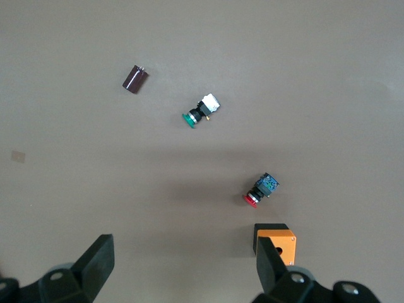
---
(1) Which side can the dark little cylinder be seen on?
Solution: Left.
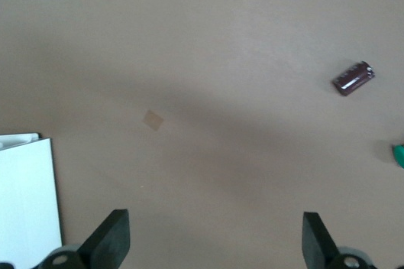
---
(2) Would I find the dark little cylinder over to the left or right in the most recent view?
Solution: Right.
